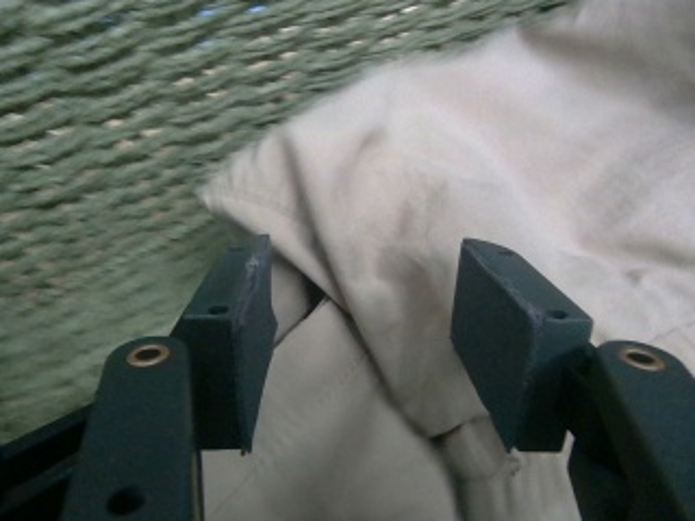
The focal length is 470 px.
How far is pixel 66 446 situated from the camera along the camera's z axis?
64 millimetres

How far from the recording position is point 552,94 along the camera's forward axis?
202 mm

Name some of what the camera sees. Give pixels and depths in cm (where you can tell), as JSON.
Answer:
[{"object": "basket wall", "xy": [24, 140], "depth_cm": 12.9}, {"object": "cloth", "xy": [533, 163]}]

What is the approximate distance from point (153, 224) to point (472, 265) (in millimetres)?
131

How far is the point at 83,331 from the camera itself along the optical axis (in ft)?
0.536

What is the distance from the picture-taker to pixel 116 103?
137mm

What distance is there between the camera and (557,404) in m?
0.079

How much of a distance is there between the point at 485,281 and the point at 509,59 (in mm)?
159

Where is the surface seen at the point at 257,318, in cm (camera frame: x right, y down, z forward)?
(-1.7, 1.1, 8.9)

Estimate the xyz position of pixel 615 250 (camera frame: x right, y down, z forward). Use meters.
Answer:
(0.086, -0.003, 0.156)

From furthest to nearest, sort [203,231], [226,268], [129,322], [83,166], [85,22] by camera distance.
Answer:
1. [203,231]
2. [129,322]
3. [83,166]
4. [85,22]
5. [226,268]

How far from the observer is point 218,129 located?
16.5 centimetres

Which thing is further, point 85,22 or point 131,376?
point 85,22

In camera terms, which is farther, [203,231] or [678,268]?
[203,231]

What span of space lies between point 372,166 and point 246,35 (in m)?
0.066

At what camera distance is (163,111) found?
0.485 feet

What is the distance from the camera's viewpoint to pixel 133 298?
172 millimetres

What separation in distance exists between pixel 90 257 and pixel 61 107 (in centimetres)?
6.1
